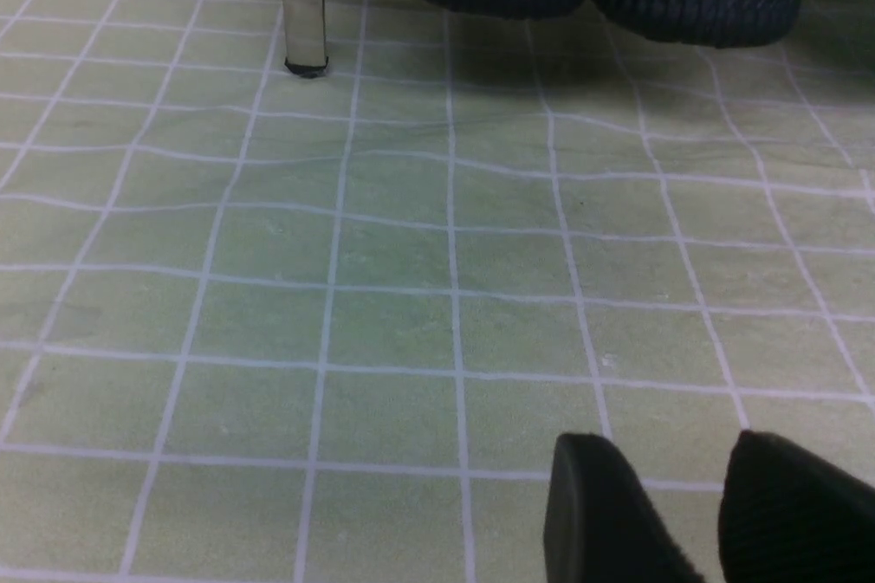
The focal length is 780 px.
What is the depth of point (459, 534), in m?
0.23
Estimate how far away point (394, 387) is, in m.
0.27
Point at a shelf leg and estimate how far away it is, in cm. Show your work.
Position in the image: (303, 22)
Edge pixels: (283, 29), (325, 27)
Span in pixels = sqrt((325 - 283)^2 + (29 - 27)^2) = 42 px
Actual span: about 2.2 cm
Depth = focal length * actual span / span in pixels = 780 * 2.2 / 42 = 40.9 cm
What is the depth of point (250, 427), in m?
0.26
